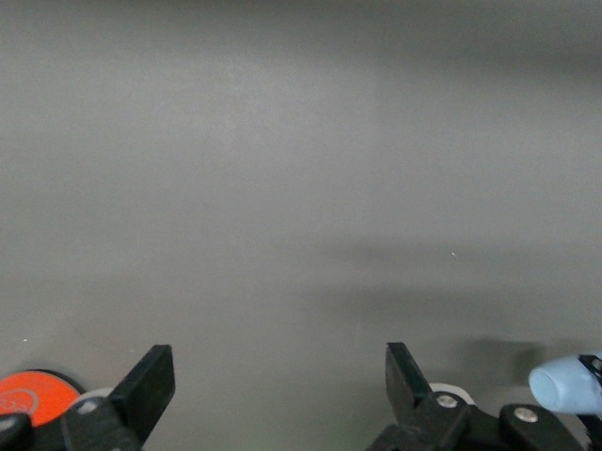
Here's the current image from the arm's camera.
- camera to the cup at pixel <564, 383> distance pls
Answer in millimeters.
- Estimated at 459 mm.
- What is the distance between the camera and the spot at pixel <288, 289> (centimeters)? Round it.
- Looks like 58 cm.
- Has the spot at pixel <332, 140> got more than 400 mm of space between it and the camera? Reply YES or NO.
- YES
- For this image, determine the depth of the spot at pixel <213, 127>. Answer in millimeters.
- About 539 mm from the camera.
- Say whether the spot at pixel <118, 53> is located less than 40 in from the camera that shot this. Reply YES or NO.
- YES
